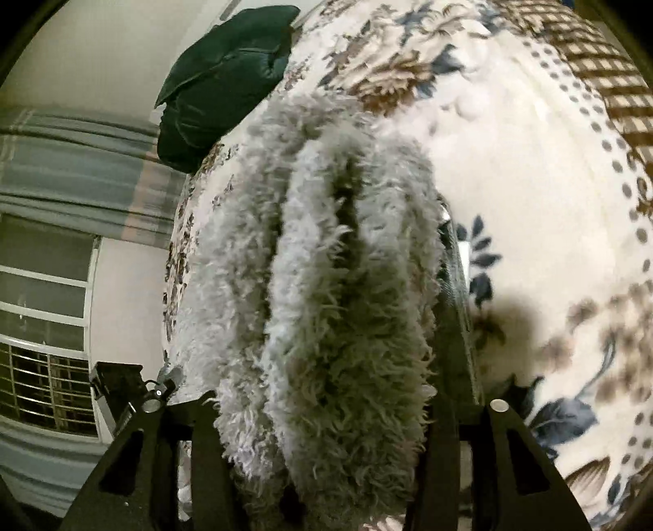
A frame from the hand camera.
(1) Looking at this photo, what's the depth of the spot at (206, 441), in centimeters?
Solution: The spot at (206, 441) sits about 5.3 cm away.
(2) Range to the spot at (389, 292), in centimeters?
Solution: About 6.0 cm.
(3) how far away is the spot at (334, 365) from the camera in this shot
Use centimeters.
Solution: It's roughly 5.8 cm from the lens.
